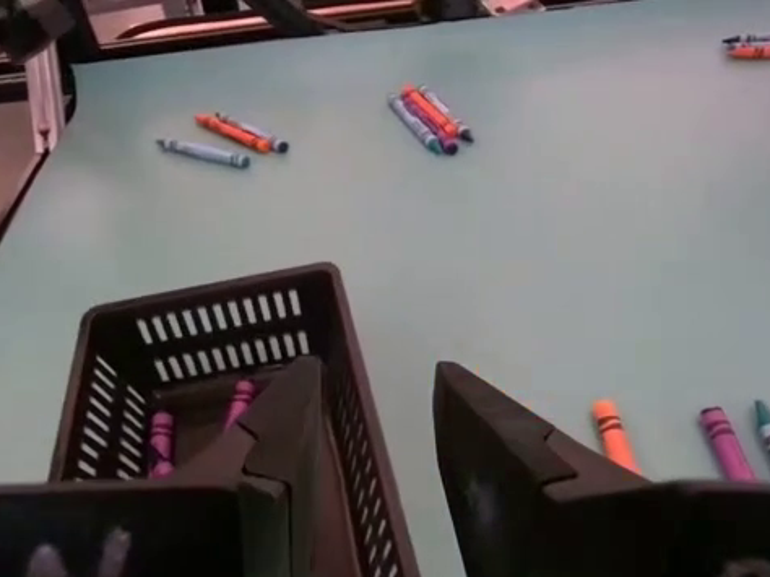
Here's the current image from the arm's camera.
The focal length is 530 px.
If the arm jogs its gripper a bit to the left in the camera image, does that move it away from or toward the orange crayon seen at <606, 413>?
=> away from
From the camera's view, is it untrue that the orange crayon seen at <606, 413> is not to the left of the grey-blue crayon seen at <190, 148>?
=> no
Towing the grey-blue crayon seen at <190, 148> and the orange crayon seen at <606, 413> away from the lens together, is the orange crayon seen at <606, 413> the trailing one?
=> yes
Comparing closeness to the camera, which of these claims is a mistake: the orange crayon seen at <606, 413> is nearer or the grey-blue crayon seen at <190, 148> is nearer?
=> the grey-blue crayon is nearer
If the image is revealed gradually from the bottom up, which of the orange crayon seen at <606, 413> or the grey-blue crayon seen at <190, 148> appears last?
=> the grey-blue crayon
